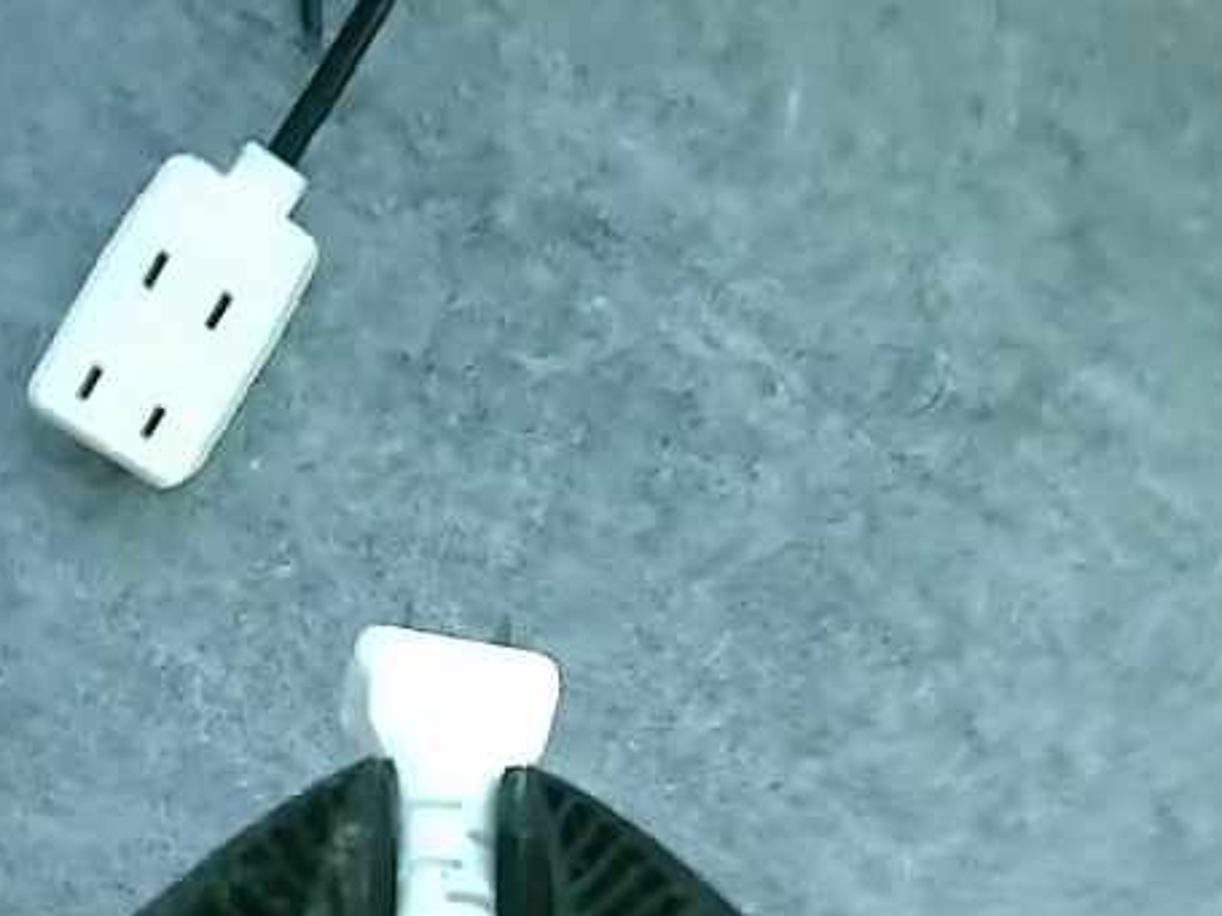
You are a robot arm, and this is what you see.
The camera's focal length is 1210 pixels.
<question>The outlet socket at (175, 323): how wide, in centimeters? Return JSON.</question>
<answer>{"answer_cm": 3}</answer>
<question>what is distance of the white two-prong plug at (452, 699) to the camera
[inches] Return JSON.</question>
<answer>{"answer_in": 5}</answer>
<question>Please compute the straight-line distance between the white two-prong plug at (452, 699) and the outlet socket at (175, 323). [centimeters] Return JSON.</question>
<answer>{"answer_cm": 10}</answer>
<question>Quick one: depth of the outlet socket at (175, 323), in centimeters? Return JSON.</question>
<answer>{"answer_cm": 21}</answer>
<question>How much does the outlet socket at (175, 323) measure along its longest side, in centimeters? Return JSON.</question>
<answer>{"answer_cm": 6}</answer>
